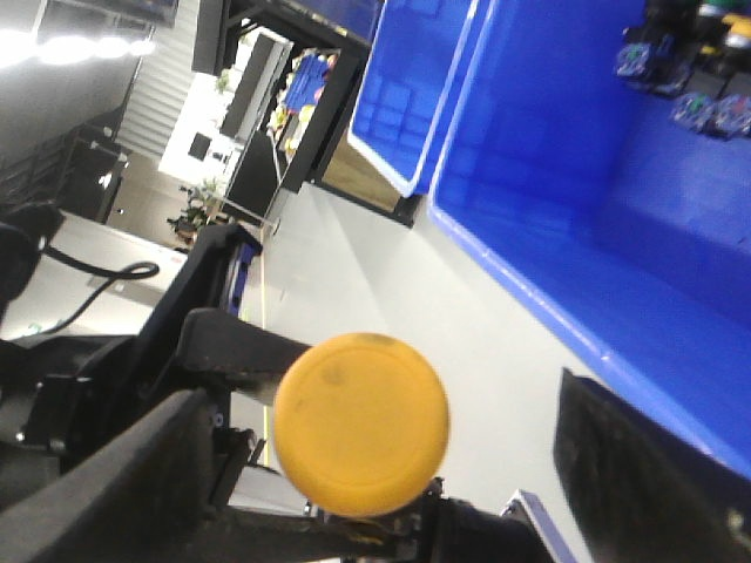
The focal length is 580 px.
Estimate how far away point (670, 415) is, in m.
0.214
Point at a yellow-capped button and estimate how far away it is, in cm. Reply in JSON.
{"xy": [360, 405], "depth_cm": 12.3}
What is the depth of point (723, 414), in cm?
21.6
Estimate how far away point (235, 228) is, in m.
0.230
